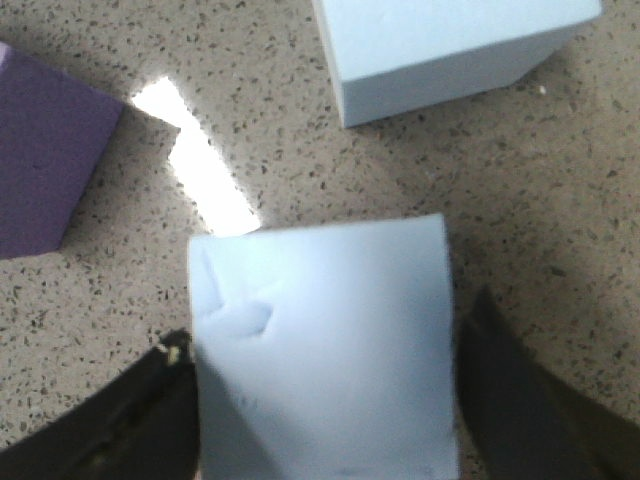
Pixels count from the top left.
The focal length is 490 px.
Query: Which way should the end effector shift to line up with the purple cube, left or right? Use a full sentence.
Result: Aligning the TCP with the purple cube requires a shift to the left.
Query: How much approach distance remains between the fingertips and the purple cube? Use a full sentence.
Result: The axial distance from the jaws to the purple cube is 1.9 in.
